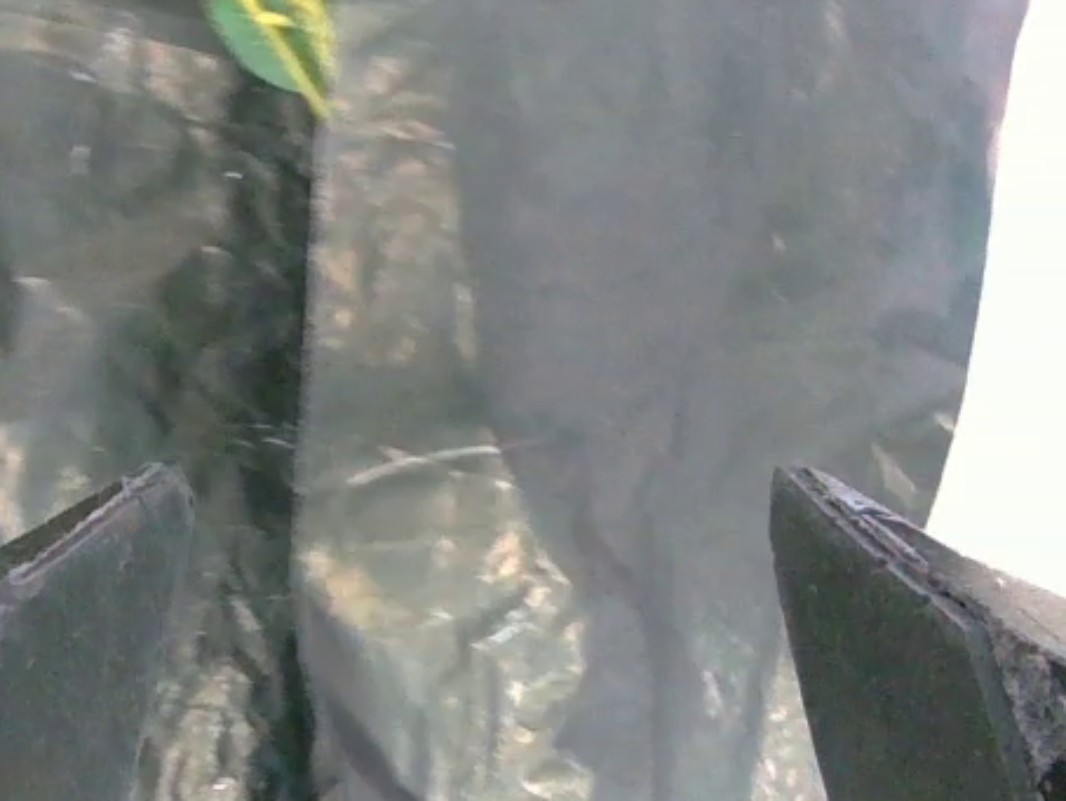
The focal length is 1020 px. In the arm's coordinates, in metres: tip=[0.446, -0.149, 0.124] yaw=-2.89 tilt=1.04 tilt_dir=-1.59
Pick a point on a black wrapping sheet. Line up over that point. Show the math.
Black wrapping sheet: at (571, 677)
Spot straight below the gripper: (297, 487)
Error right in the image ≈ 0.043 m
Error up in the image ≈ -0.039 m
Image right, in the arm's axes = (cos(yaw), sin(yaw)) = (cos(-2.89), sin(-2.89)) = (-0.969, -0.249)
Image up, in the arm's axes = (-sin(yaw), cos(yaw)) = (0.249, -0.969)
Move = error right * image right + error up * image up = 0.043 * (-0.969, -0.249) + (-0.039) * (0.249, -0.969) = (-0.051, 0.027) m
Target = tip + move = (0.446, -0.149) + (-0.051, 0.027) = (0.395, -0.122) m
Length of the move = sqrt((-0.051)^2 + 0.027^2) = 0.058 m
Already lined up (within 0.02 m)? 0.058 >= 0.02, so no
